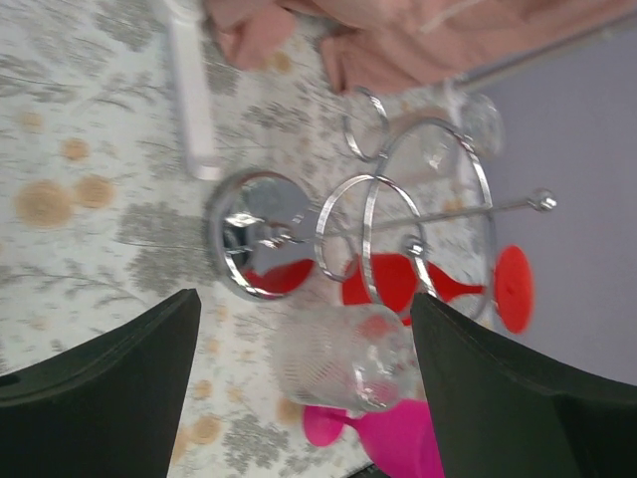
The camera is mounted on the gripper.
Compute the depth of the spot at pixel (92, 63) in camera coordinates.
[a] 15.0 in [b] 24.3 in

a

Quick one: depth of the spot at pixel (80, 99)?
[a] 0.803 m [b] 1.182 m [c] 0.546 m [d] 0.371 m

d

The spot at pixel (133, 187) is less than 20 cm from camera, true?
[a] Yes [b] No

b

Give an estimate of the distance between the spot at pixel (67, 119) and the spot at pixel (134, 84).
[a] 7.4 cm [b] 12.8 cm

a

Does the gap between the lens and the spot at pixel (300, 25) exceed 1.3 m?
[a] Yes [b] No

b

